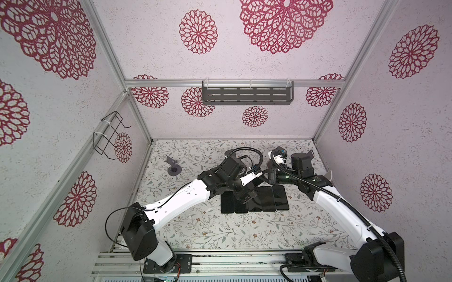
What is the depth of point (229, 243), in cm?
80.8
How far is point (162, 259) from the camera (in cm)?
60.6
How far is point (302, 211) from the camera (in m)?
0.911
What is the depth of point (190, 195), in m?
0.498
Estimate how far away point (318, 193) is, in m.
0.543
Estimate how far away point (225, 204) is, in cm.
92.6
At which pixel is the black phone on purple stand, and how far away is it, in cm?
(227, 205), 92.3 cm
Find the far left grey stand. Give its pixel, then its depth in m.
(175, 169), 1.064 m
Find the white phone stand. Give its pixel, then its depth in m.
(329, 175), 0.911 m
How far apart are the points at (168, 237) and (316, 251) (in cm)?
63.0
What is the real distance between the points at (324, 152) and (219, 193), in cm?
94.9
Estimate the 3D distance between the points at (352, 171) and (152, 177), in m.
1.115
